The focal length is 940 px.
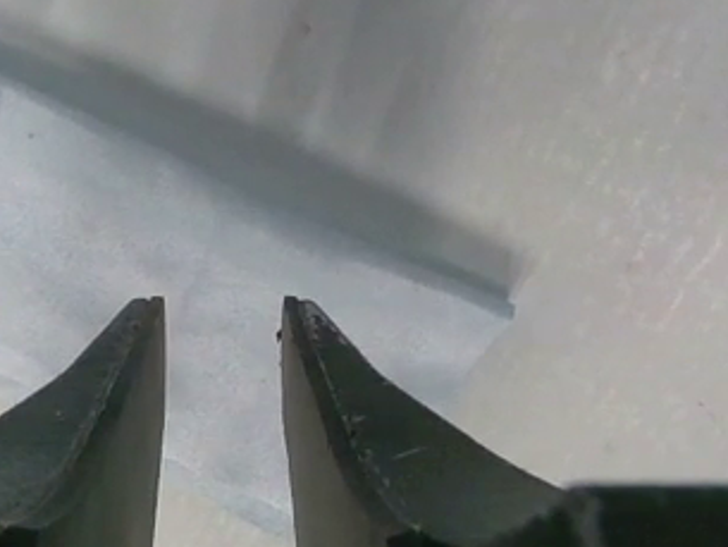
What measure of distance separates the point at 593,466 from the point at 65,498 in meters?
0.128

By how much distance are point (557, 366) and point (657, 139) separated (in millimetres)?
44

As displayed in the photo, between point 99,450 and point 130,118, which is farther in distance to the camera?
point 130,118

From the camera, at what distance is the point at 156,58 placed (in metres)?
0.160

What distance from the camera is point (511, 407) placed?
0.179 meters

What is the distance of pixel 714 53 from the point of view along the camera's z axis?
152 millimetres

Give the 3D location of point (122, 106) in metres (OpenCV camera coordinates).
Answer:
(-0.044, -0.030, 0.164)

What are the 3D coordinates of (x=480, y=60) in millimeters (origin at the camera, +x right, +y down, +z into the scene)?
(19, -35, 156)

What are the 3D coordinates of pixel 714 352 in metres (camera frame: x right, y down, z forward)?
(0.059, 0.013, 0.171)

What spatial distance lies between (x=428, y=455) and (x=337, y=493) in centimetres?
1.1

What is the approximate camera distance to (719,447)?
17.8 cm

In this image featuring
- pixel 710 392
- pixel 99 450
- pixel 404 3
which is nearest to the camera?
pixel 99 450

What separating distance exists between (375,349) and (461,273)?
0.021 meters

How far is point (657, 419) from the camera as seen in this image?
6.96 inches

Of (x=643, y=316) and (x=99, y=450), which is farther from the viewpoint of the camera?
(x=643, y=316)

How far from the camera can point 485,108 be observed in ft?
0.520

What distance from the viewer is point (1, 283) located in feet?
0.588

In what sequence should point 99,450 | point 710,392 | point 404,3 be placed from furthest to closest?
1. point 710,392
2. point 404,3
3. point 99,450

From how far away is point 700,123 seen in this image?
0.157 meters

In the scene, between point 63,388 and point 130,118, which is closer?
point 63,388

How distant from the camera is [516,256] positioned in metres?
0.168

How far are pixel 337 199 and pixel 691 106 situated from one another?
0.059 metres

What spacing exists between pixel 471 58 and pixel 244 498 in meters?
0.099
